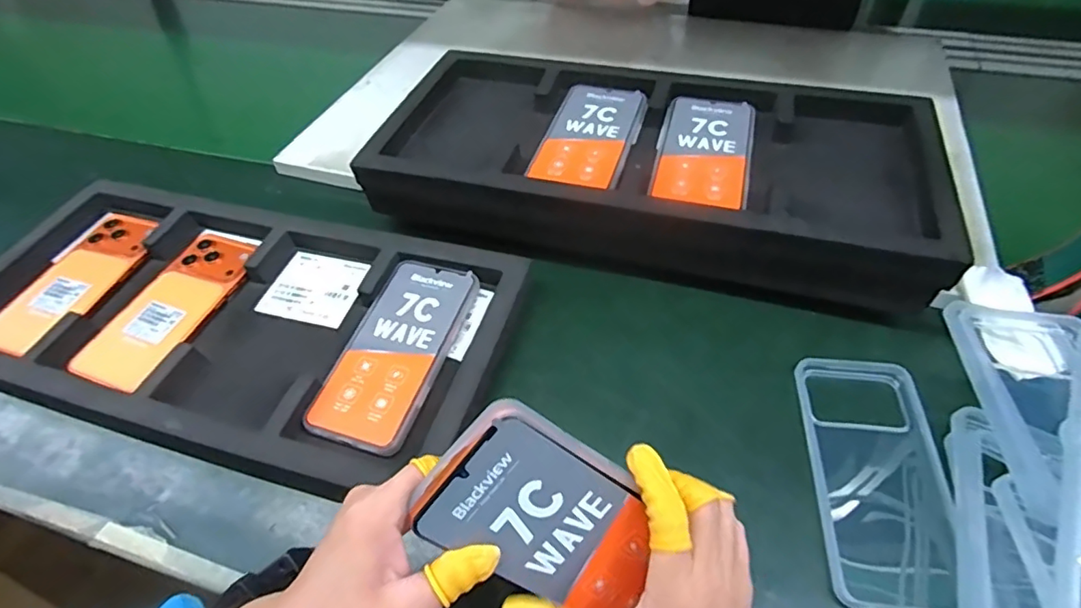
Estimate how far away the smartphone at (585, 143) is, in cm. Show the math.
Edges: (525, 175), (644, 95)
Physical span across the view: about 13.4 cm
Span in pixels = sqrt((644 - 525)^2 + (175 - 95)^2) = 143 px
Focal length: about 550 px
Distance from the camera = focal length * physical span / span in pixels = 550 * 13.4 / 143 = 51.5 cm
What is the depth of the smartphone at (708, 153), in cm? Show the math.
Edges: (710, 99), (693, 204)
Physical span across the view: about 9.4 cm
Span in pixels = sqrt((710 - 693)^2 + (204 - 99)^2) = 106 px
Distance from the camera = focal length * physical span / span in pixels = 550 * 9.4 / 106 = 48.8 cm
